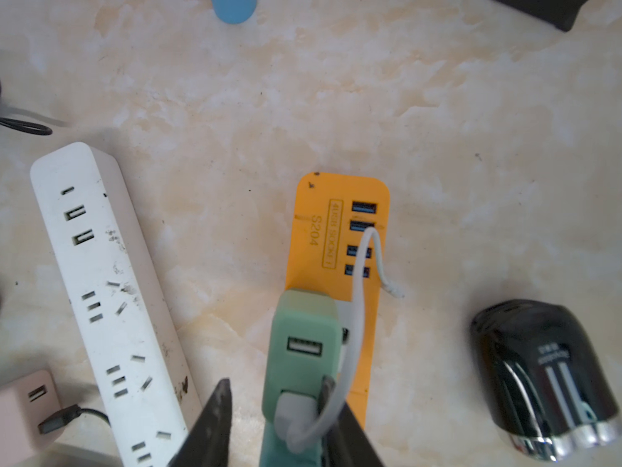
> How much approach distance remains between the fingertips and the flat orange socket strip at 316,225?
0.074 m.
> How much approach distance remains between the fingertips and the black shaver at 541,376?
0.035 m.
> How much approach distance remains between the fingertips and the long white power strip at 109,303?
0.062 m.
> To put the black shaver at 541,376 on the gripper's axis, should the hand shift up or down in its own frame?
Down.
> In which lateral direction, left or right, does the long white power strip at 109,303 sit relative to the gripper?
Left.
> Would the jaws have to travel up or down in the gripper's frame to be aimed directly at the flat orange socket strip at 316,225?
Up.
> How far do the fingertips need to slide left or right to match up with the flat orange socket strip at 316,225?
0.021 m right.
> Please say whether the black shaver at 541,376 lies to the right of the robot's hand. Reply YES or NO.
YES.
